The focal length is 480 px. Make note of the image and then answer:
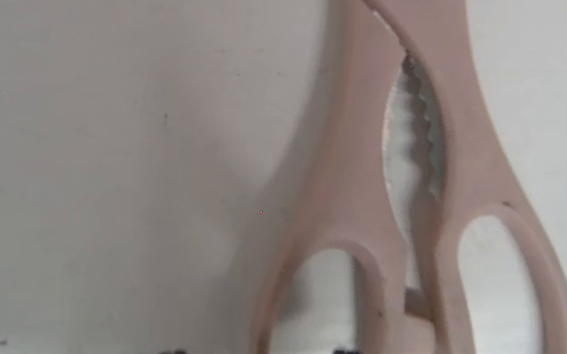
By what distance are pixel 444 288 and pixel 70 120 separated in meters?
0.088

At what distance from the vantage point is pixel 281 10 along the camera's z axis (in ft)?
0.335

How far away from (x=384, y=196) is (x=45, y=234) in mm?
74

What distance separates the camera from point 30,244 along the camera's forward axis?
105mm

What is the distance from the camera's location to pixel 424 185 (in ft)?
0.371

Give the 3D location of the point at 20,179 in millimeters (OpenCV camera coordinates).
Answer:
(-57, 0, 102)

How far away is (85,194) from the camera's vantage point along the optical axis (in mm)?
104

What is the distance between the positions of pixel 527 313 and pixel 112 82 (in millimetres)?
109

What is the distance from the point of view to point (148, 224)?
0.107m

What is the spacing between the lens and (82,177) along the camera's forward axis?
103 mm

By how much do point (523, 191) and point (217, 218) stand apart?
0.222 feet

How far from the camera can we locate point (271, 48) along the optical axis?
10.4cm

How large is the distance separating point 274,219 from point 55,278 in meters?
0.049

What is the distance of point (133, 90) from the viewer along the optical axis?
0.101 metres

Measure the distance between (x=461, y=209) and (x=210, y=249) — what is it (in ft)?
0.182

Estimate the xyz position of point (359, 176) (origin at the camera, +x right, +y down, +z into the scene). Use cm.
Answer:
(1.6, -0.1, 10.5)

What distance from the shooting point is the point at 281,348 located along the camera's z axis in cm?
11.7

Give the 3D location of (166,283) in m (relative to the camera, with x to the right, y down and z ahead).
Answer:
(-0.026, 0.021, 0.110)
